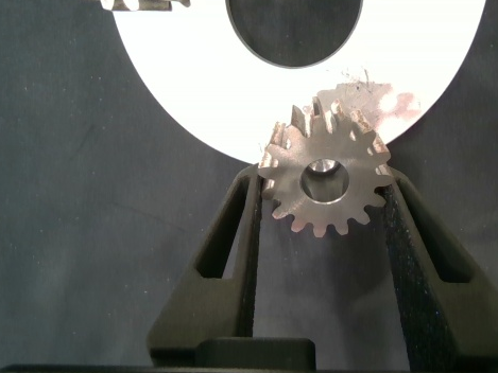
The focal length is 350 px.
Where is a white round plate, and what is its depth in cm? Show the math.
Position in the image: (185, 71)
Edge pixels: (142, 80), (451, 80)
Size in pixels = 451 - 142 = 309 px
True size ≈ 12.4 cm
Depth = focal length · true size / size in pixels = 350 · 12.4 / 309 = 14.0 cm
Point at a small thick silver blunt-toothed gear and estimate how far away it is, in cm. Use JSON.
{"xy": [325, 177], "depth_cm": 12.1}
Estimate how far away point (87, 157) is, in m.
0.165
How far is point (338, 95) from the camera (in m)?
0.140
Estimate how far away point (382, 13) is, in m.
0.129
